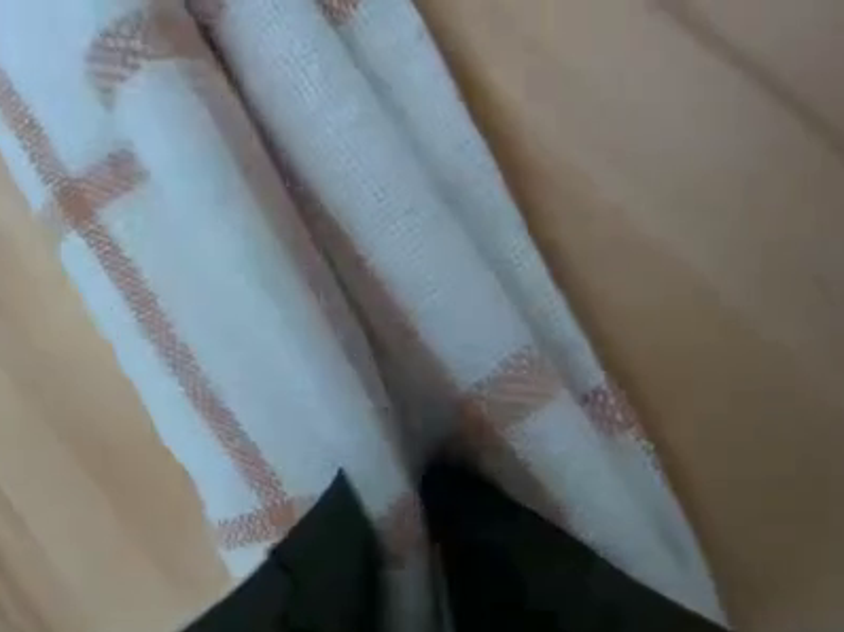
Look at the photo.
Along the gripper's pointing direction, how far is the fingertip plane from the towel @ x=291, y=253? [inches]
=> 0.2 in
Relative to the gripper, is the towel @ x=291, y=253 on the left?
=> yep
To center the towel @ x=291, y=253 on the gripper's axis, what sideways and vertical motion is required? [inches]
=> left by 0.8 in and up by 1.5 in
